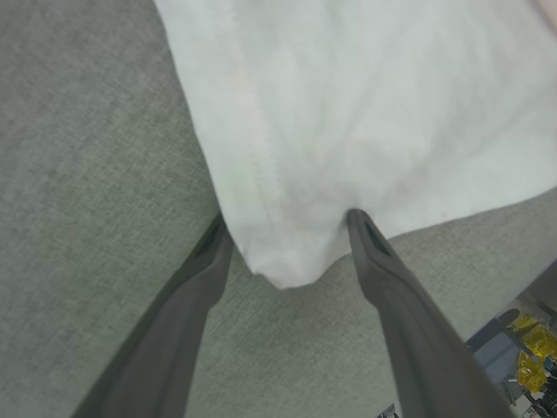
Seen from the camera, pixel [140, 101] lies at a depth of 8cm.
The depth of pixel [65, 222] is 8cm.
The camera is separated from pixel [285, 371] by 12cm.
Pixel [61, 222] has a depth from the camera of 8cm.
